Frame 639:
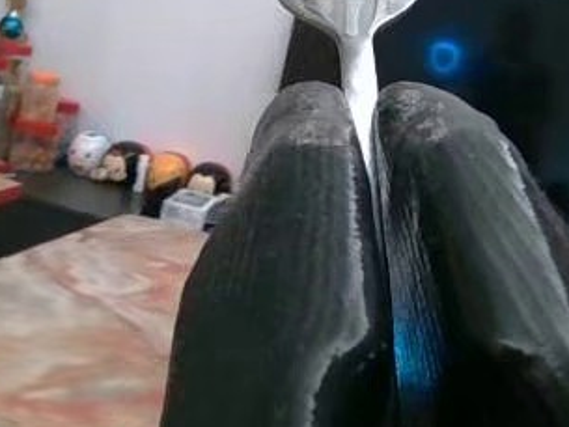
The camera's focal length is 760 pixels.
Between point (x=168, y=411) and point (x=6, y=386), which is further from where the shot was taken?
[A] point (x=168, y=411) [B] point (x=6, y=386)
[B] point (x=6, y=386)
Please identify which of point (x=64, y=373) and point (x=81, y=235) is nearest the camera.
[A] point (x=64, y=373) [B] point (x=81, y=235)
[A] point (x=64, y=373)
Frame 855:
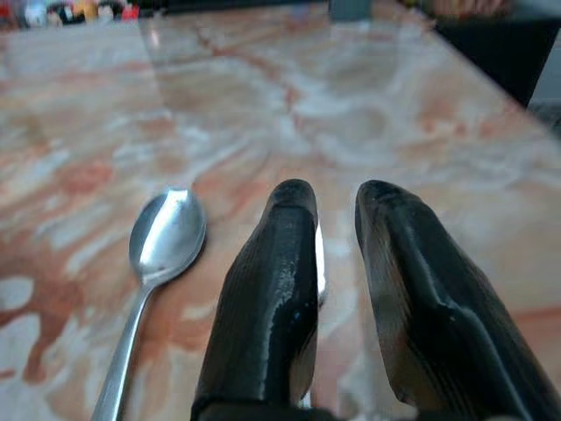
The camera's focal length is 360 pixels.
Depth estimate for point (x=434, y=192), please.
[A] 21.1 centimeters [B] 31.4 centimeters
[A] 21.1 centimeters
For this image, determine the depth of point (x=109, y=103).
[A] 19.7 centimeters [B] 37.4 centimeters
[B] 37.4 centimeters
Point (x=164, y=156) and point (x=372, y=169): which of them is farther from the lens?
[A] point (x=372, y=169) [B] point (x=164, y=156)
[B] point (x=164, y=156)
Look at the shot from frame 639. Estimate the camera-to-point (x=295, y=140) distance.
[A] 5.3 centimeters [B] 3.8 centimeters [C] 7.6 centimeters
[C] 7.6 centimeters
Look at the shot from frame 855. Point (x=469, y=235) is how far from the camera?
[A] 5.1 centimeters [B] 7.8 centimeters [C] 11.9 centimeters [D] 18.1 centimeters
[D] 18.1 centimeters
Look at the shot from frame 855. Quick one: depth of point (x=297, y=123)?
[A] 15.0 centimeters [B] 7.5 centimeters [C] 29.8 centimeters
[C] 29.8 centimeters
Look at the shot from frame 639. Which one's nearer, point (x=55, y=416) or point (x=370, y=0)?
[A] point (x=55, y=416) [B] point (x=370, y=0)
[B] point (x=370, y=0)
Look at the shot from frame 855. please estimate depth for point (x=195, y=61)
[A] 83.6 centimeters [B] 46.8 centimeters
[B] 46.8 centimeters
